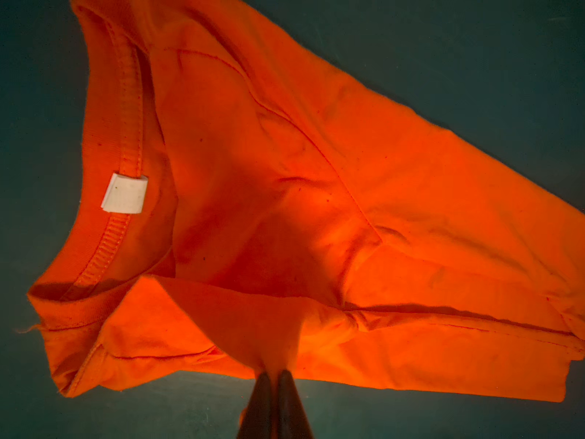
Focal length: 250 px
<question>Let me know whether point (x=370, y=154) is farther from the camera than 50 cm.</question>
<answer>No</answer>
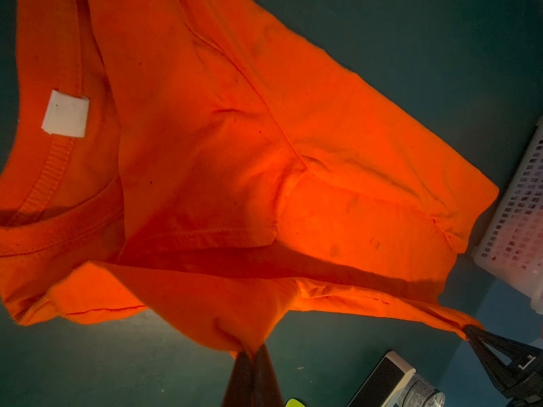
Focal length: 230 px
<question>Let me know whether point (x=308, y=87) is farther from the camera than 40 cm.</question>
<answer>No</answer>
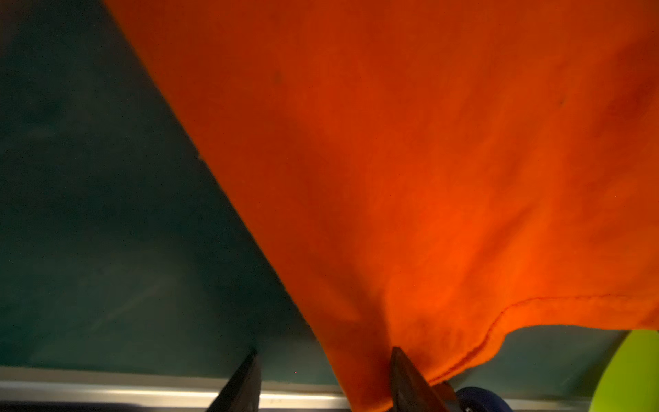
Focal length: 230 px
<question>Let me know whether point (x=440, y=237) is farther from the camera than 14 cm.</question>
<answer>No</answer>
